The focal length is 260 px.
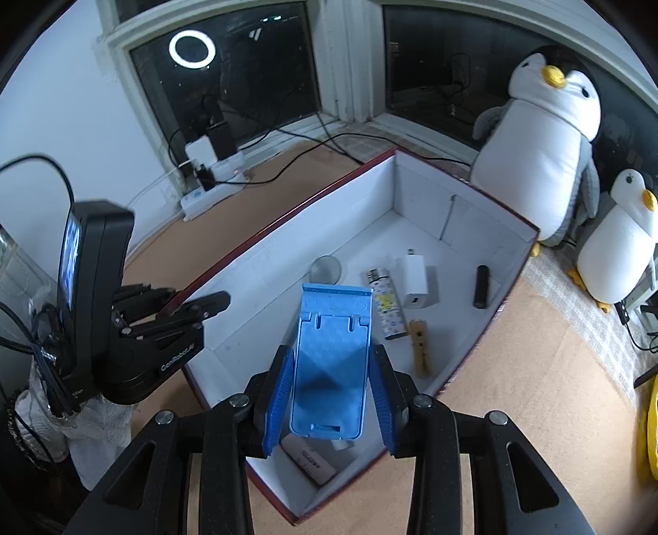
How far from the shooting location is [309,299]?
0.425 feet

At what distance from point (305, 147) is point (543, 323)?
0.515 meters

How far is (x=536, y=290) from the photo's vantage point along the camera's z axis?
10.07 inches

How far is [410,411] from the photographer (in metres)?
0.071

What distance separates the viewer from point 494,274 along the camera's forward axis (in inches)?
10.56

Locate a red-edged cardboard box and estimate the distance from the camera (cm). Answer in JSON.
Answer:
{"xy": [287, 247], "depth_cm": 25.1}

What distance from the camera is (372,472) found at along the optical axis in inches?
6.82

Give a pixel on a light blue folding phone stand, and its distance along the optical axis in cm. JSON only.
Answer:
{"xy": [331, 363], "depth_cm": 11.8}

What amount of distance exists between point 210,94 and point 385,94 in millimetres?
383

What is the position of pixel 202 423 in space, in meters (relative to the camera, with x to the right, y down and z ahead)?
(-0.042, 0.051, 0.066)

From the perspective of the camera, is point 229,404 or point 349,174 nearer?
point 229,404

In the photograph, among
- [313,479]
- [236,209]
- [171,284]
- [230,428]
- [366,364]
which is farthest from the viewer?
[236,209]

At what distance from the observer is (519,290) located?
25.9 centimetres

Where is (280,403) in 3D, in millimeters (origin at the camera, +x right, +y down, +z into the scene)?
(-18, 49, 84)

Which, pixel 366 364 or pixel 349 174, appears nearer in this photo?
pixel 366 364

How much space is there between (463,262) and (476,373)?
0.140 metres

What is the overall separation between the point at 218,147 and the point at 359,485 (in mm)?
510

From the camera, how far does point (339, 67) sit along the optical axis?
17.40 inches

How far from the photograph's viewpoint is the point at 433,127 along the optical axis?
46.4 cm
